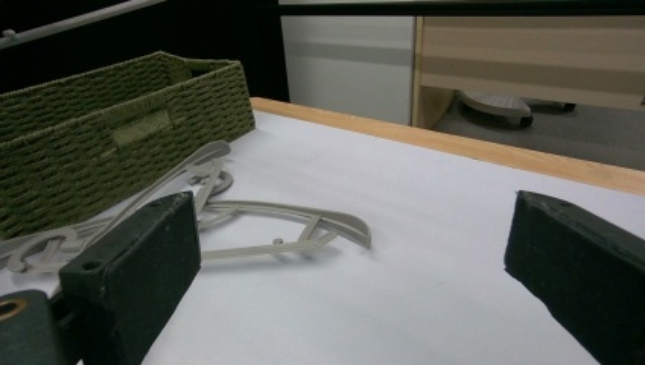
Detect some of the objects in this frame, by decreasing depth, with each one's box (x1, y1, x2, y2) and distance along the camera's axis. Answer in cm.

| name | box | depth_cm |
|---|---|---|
| green woven basket | [0, 52, 254, 239] | 38.9 |
| gray plastic hanger | [0, 141, 371, 272] | 37.3 |

